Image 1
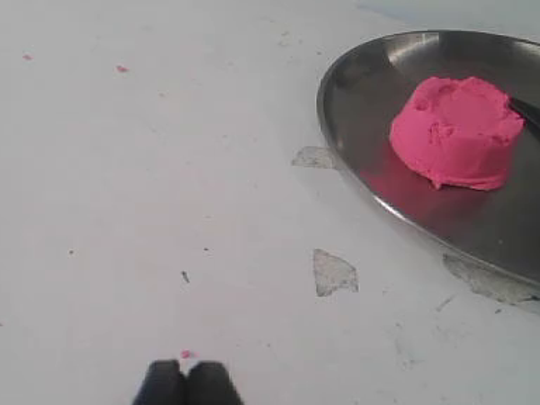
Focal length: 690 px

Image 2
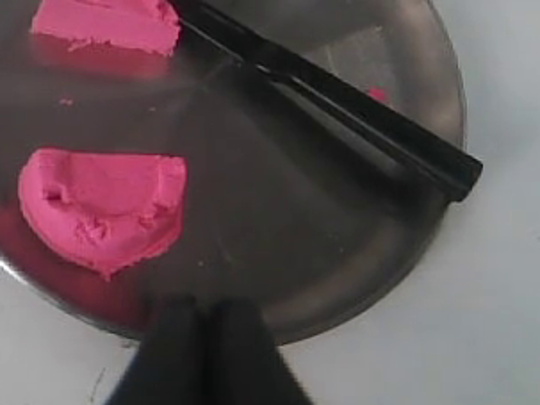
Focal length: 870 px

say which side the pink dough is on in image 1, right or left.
Right.

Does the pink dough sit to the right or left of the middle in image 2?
Left.

